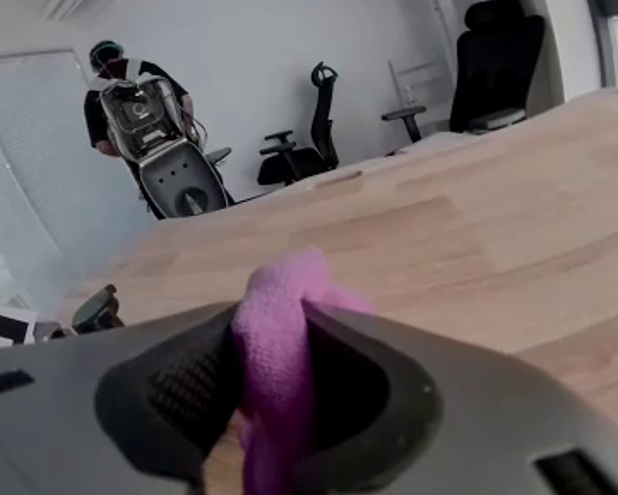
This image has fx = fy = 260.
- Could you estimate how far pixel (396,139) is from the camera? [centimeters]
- about 193.0 centimeters
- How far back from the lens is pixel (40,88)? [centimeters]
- about 121.8 centimeters
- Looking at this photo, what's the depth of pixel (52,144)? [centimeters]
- about 142.5 centimeters
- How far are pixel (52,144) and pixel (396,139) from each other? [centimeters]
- about 291.4 centimeters
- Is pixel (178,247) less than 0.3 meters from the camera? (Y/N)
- N
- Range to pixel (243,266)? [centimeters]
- about 39.0 centimeters
